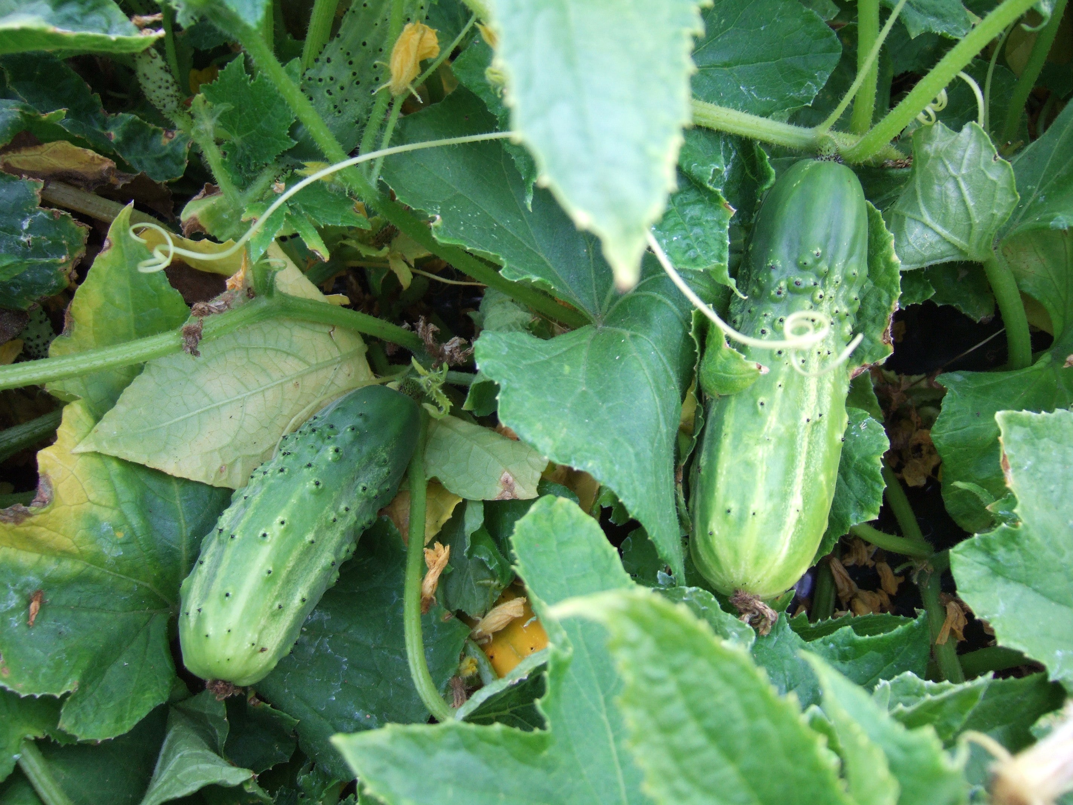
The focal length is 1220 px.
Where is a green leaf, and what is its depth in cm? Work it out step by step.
Pixel: (607, 399)
Endpoints: (575, 332), (681, 576)
Size in pixels = sqrt((681 - 575)^2 + (576 - 332)^2) = 266 px
Physical size: about 7.7 cm
Distance from the camera = focal length * physical size / size in pixels = 1220 * 7.7 / 266 = 35.3 cm
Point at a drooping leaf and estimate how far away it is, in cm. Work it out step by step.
Pixel: (232, 395)
Endpoints: (80, 451), (356, 335)
Size in pixels = sqrt((356 - 80)^2 + (451 - 335)^2) = 299 px
Physical size: about 9.8 cm
Distance from the camera = focal length * physical size / size in pixels = 1220 * 9.8 / 299 = 40.0 cm
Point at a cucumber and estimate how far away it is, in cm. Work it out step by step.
Pixel: (783, 405)
Endpoints: (745, 591), (829, 163)
Size in pixels = sqrt((829 - 745)^2 + (591 - 163)^2) = 436 px
Physical size: about 12.8 cm
Distance from the camera = focal length * physical size / size in pixels = 1220 * 12.8 / 436 = 35.8 cm
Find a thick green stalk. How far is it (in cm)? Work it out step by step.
Pixel: (382, 199)
Endpoints: (218, 12), (582, 324)
Size in pixels = sqrt((582 - 218)^2 + (324 - 12)^2) = 479 px
Physical size: about 15.2 cm
Distance from the camera = focal length * physical size / size in pixels = 1220 * 15.2 / 479 = 38.7 cm
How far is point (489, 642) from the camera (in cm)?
40.6
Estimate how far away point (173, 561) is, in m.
0.385
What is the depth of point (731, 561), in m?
0.349
